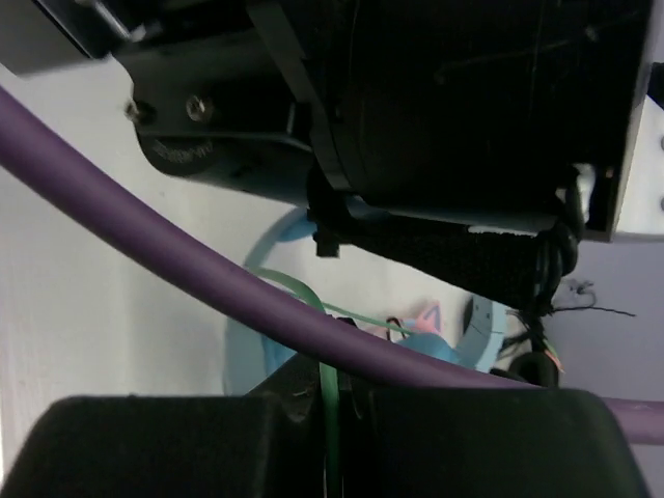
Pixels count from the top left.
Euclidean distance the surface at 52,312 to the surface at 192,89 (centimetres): 37.7
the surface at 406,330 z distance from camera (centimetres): 52.8
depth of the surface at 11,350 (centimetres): 35.8
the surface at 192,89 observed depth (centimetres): 9.3
